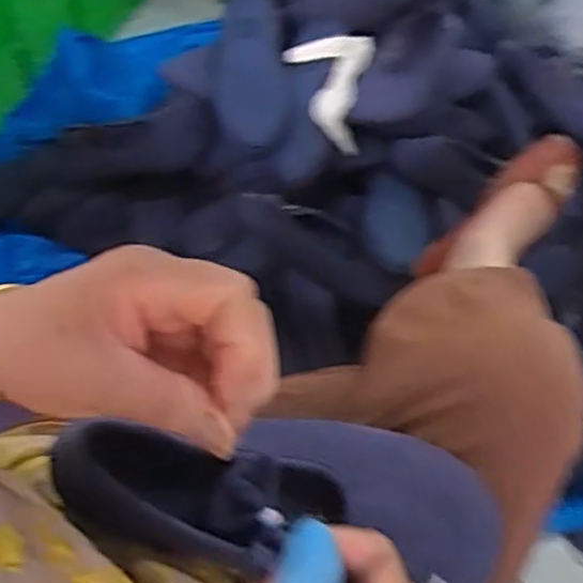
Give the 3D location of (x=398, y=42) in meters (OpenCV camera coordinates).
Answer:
(0.155, -0.363, 1.023)

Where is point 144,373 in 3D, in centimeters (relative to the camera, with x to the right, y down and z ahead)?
(-5.6, 3.2, 25.8)

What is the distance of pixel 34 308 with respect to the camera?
26.5 cm

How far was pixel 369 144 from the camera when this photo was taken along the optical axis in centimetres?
96.9

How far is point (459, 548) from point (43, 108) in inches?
43.32

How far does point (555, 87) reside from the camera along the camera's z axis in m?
1.167

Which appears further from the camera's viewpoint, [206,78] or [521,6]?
[521,6]

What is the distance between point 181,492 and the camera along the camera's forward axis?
0.388 meters

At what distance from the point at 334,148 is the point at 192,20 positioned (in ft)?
2.142

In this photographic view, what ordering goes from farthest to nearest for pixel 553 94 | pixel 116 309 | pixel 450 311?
pixel 553 94 → pixel 450 311 → pixel 116 309

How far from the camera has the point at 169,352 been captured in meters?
0.290

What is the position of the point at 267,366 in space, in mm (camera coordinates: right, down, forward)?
(-9, 30, 267)

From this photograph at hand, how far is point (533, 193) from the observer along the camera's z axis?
32.61 inches

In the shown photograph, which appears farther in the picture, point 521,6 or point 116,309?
point 521,6

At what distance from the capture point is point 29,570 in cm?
26.3

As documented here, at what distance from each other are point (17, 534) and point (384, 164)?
78.9 cm

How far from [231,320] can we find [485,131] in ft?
3.019

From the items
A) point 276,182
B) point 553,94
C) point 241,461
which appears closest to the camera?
point 241,461

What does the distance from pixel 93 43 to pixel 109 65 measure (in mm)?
53

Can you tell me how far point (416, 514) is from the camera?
1.175ft

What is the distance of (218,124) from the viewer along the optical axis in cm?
99.1

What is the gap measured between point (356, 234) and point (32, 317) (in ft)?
2.299

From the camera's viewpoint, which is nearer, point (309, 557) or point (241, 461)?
point (309, 557)
